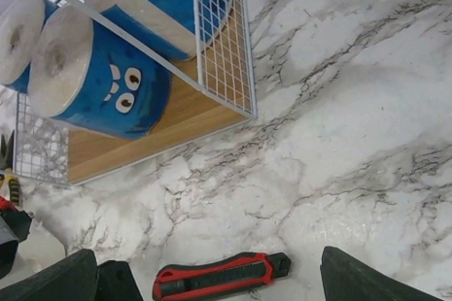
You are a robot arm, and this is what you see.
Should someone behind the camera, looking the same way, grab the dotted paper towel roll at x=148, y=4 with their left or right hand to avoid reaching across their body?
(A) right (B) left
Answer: (B)
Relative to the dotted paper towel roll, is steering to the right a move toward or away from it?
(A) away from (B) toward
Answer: (A)
